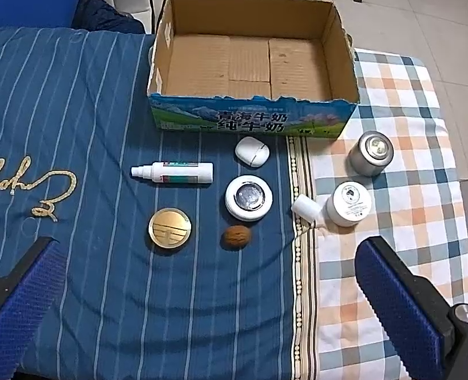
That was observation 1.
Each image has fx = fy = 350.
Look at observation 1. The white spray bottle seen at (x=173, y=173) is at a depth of 56.1 cm.
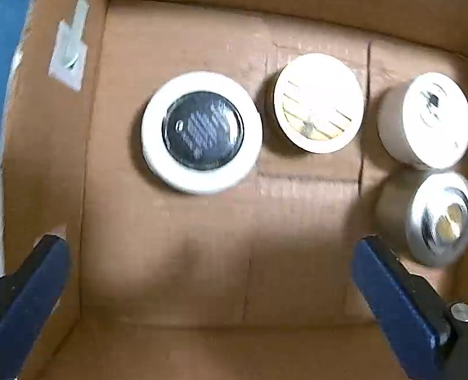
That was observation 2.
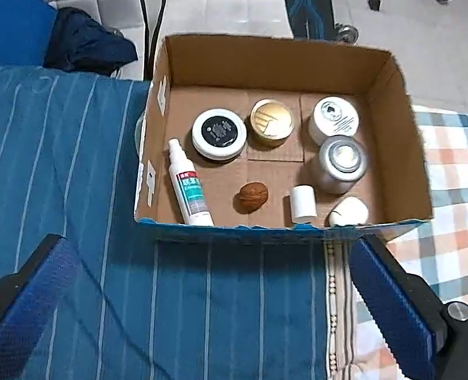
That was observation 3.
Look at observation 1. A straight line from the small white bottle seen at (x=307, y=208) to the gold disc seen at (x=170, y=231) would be 21.5 cm long.
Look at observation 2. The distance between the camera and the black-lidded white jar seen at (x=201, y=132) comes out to 20.9 cm.
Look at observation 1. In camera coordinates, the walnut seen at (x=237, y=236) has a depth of 53.4 cm.
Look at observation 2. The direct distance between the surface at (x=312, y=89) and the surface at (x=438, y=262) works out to 15.1 cm.
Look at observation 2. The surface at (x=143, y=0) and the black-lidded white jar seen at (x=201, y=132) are 11.1 cm apart.
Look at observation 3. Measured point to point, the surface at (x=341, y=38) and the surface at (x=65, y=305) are 153.3 cm apart.
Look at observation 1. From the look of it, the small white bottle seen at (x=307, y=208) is 55.1 cm from the camera.
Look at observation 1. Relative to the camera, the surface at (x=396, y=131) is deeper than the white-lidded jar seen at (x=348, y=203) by 9.3 cm.
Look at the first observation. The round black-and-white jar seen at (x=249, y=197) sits 55.6 cm from the camera.
